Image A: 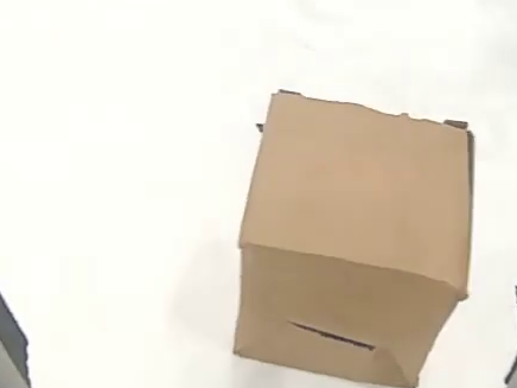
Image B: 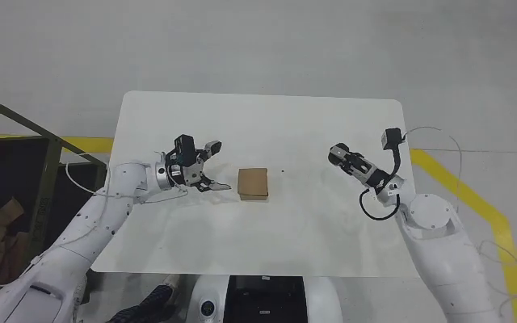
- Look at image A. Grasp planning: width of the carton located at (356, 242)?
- 74 millimetres.
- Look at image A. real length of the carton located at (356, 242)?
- 108 millimetres.
